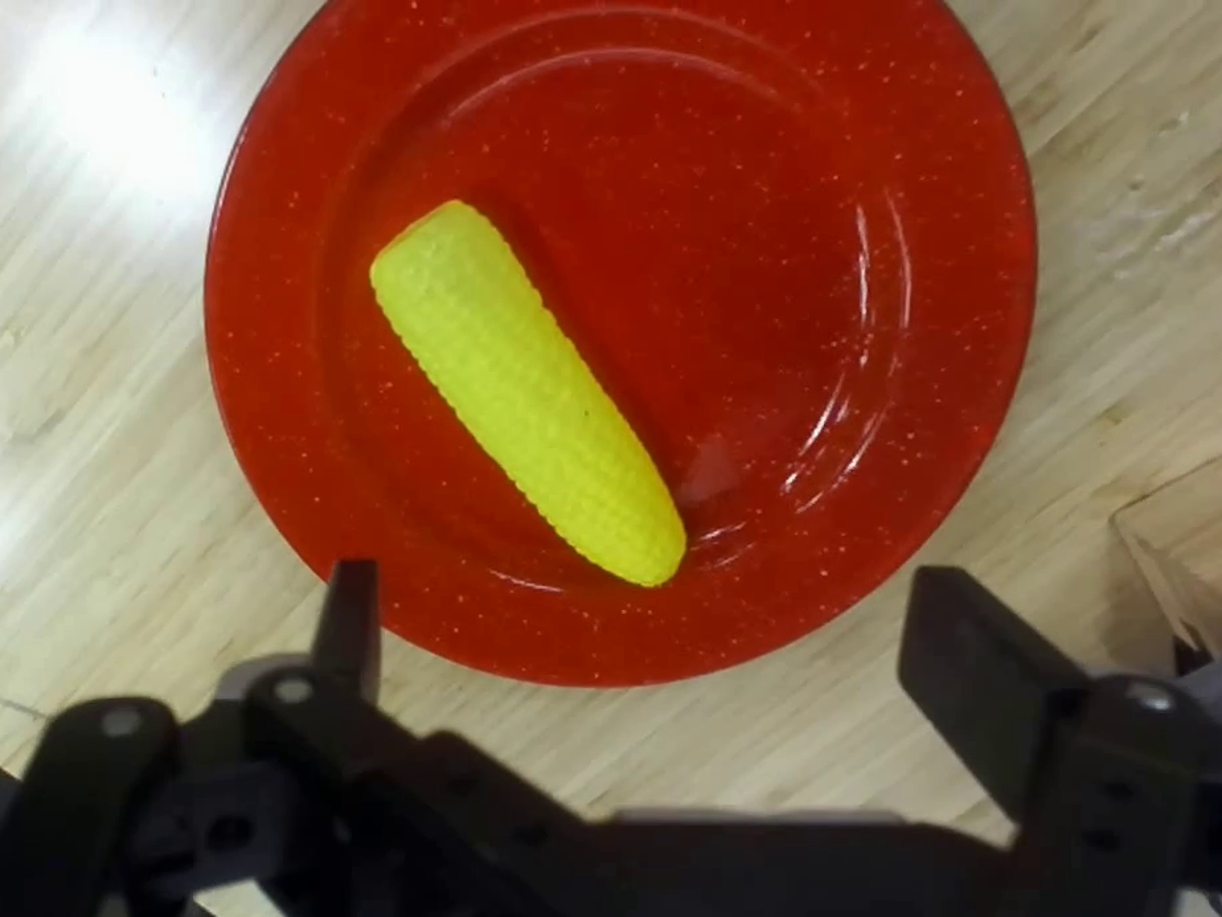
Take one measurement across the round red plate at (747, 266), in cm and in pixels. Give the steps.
Real size ≈ 25.7 cm
Opposite edges: (208, 343), (1026, 343)
Size in the image = 1026 − 208 = 818 px
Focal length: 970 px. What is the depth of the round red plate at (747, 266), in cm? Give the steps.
Distance from the camera = focal length × real size ÷ size in the image = 970 × 25.7 ÷ 818 = 30.5 cm
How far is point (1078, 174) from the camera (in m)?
0.303
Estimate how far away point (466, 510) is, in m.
0.348
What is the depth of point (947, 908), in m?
0.084
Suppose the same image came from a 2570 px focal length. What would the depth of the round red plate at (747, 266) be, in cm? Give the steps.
Distance from the camera = focal length × real size ÷ size in the image = 2570 × 25.7 ÷ 818 = 80.7 cm
